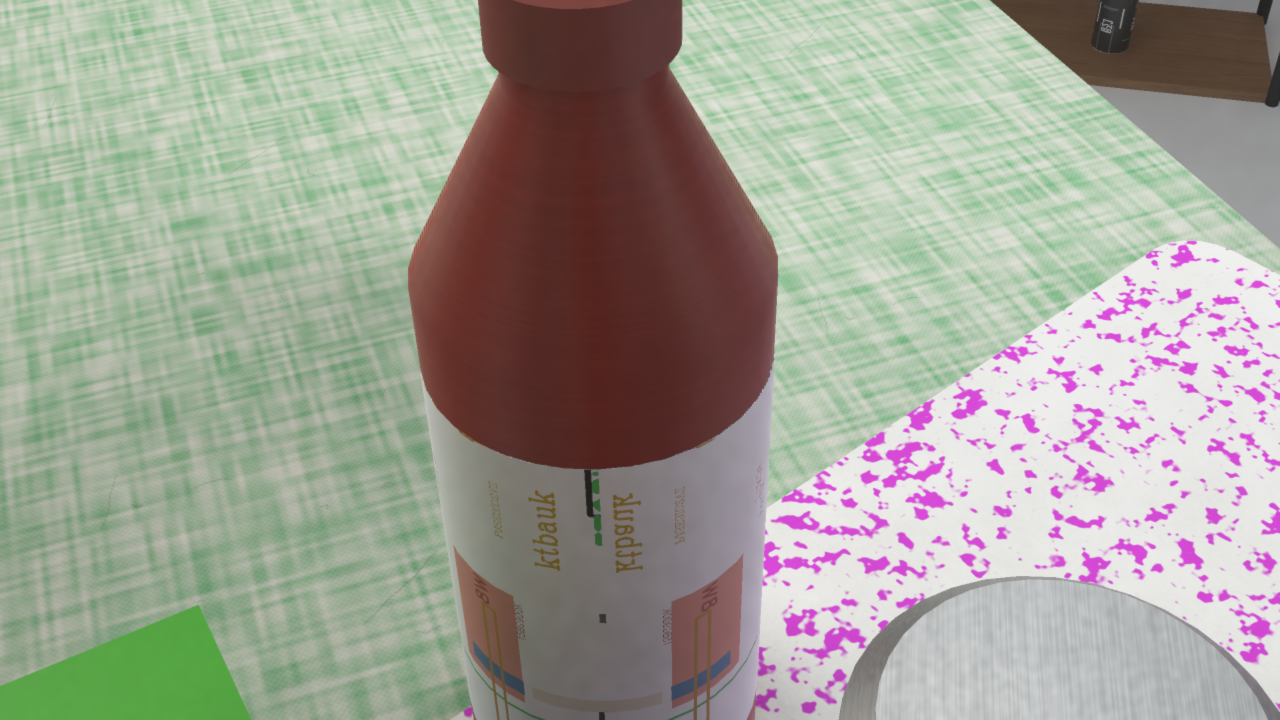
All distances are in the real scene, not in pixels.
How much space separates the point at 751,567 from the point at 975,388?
0.153m

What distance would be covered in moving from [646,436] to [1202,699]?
0.310 feet

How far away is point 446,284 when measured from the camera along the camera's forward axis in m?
0.237

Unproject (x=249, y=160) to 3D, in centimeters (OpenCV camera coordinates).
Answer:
(-13.1, -6.7, 50.7)

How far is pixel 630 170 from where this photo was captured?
0.732 ft

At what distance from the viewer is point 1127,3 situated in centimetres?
210.5

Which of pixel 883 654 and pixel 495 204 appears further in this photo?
pixel 495 204

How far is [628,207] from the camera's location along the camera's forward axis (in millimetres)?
224

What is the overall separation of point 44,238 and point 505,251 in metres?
0.299

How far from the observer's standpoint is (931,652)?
18.1 cm

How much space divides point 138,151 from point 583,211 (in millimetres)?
334

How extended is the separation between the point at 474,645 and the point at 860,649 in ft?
0.329

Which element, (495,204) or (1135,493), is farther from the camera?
(1135,493)

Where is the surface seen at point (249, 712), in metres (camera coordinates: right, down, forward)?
(-0.088, 0.079, 0.338)

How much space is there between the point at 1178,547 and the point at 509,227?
218mm

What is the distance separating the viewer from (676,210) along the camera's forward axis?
228 mm

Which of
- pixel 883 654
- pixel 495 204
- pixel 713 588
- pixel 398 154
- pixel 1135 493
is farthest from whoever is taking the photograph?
pixel 398 154

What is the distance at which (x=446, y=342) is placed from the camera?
0.780ft

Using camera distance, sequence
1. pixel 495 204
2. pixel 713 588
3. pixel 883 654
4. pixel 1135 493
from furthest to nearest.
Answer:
1. pixel 1135 493
2. pixel 713 588
3. pixel 495 204
4. pixel 883 654

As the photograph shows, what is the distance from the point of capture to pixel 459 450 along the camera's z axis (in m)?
0.253

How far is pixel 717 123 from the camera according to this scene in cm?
51.9

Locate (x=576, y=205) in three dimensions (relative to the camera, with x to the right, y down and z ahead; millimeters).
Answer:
(-9, -23, 223)

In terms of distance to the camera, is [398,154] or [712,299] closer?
[712,299]
